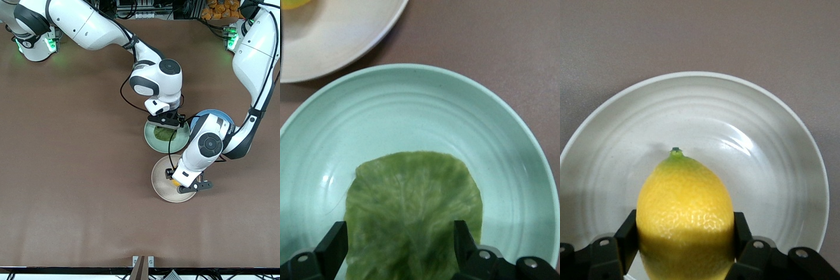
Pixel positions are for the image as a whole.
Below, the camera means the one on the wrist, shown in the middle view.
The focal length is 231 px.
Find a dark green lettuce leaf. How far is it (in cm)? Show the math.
Location: (411, 202)
Edge pixels: (344, 218), (482, 218)
Size in the image = 482 - 344 = 138 px
Real size: about 9.4 cm
Depth = focal length * real size / size in the image = 231 * 9.4 / 138 = 15.7 cm
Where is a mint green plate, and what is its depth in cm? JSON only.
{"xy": [402, 107], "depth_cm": 16.8}
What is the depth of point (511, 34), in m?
0.173
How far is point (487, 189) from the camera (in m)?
0.160
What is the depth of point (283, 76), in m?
0.164
